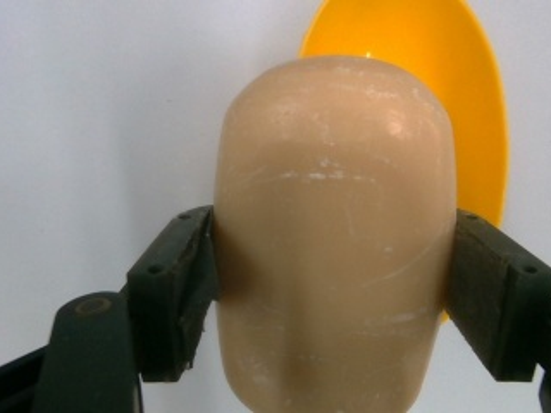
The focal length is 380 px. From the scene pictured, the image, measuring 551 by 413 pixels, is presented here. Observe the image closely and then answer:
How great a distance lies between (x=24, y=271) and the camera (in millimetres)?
188

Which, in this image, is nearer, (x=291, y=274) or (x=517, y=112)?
(x=291, y=274)

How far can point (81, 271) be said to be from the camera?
189mm

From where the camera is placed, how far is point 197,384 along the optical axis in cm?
20.2

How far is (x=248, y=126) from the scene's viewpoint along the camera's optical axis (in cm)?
7.5

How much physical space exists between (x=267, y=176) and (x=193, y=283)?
0.088 ft

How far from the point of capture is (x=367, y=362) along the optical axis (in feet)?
0.267

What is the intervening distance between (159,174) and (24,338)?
0.110 m

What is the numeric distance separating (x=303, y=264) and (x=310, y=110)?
0.100 feet

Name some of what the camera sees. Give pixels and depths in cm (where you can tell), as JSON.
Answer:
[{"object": "orange bowl", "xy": [441, 78]}, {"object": "smooth beige rounded block", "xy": [334, 233], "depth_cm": 7.4}]

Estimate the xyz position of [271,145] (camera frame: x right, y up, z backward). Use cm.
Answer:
(-0.1, 1.2, -7.3)

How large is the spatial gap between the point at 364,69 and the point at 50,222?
0.172 meters

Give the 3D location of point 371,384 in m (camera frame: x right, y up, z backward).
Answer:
(0.021, -0.040, -0.083)

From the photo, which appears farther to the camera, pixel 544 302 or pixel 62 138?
pixel 62 138

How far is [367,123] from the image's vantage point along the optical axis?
2.76 inches

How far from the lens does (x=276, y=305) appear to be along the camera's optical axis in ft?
0.265

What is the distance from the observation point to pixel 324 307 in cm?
7.8

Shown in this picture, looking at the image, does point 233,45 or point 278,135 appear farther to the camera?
point 233,45
